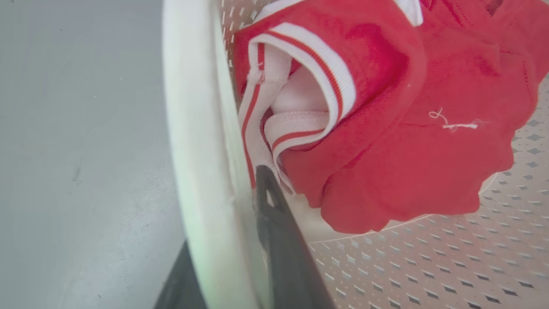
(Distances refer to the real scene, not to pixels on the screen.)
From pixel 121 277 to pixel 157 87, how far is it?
293 millimetres

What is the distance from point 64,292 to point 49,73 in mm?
336

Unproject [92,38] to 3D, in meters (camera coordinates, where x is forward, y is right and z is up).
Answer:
(0.359, -0.271, 0.175)

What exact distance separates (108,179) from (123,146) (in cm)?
5.5

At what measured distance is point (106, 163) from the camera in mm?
369

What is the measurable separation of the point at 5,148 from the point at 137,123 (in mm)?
201

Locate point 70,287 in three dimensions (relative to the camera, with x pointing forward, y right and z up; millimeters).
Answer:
(362, -314, -207)

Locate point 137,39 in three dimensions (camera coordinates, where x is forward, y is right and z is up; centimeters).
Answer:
(37.1, -20.5, 17.4)

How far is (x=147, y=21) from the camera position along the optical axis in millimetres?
373

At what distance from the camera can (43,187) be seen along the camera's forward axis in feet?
1.155

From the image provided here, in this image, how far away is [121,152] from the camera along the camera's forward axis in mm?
373

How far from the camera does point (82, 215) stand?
0.363m

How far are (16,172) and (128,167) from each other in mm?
169

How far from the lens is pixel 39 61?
346 mm

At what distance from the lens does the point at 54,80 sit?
13.84 inches

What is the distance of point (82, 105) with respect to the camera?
36.0 centimetres

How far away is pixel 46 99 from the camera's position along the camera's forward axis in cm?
35.0

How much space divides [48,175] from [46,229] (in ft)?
0.271
